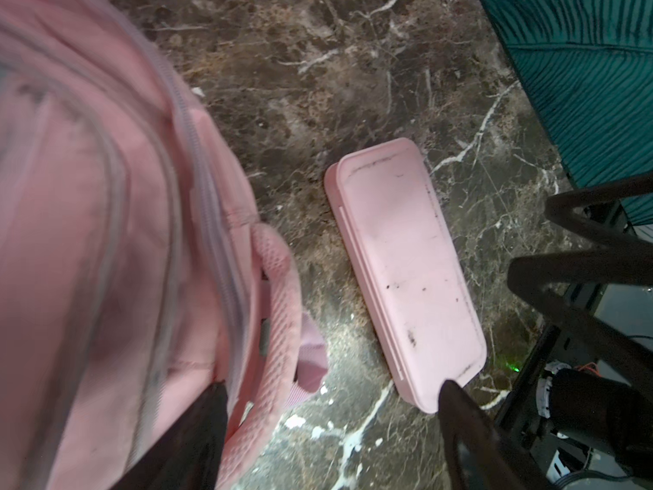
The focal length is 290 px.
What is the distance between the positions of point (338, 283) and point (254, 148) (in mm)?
121

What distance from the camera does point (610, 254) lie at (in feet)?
0.339

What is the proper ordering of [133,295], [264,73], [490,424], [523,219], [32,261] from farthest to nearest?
[523,219], [264,73], [133,295], [32,261], [490,424]

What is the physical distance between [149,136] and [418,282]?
20.5 cm

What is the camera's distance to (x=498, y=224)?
0.327 metres

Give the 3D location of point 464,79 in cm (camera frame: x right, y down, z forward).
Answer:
(15.9, -17.8, 32.2)

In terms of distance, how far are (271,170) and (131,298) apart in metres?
0.128

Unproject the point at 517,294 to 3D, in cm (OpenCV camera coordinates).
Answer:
(8.8, 2.1, 13.4)

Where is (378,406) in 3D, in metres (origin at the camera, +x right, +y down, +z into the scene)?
(0.044, 0.126, 0.249)

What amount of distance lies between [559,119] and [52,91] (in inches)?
22.65

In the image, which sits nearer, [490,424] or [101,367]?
[490,424]

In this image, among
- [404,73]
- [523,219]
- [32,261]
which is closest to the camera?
[32,261]

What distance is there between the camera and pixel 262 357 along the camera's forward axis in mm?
159

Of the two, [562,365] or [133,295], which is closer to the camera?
[133,295]

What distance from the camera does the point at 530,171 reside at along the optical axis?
1.176ft

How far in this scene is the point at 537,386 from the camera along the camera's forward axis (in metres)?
0.311

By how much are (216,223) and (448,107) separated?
0.912ft

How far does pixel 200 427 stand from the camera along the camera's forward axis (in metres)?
0.079

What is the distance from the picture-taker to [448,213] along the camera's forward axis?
29.8 centimetres

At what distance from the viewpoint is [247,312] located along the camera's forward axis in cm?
15.4

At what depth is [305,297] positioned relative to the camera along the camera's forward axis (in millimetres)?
231

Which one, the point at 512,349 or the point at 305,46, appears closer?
the point at 305,46
